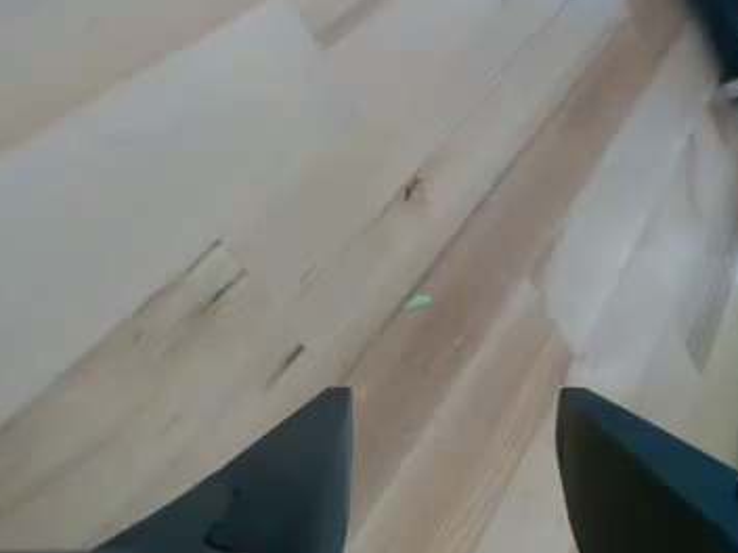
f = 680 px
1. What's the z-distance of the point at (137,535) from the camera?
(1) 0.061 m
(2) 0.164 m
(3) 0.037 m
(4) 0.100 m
1
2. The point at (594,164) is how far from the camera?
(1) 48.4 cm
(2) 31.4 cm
2
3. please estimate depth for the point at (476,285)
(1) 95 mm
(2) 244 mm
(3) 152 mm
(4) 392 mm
2
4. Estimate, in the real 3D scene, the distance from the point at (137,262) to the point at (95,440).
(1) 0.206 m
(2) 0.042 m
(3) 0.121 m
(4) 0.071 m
2
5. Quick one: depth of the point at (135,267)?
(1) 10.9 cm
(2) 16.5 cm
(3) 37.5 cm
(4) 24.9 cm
2
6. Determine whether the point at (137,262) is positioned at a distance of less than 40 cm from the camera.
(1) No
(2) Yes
2
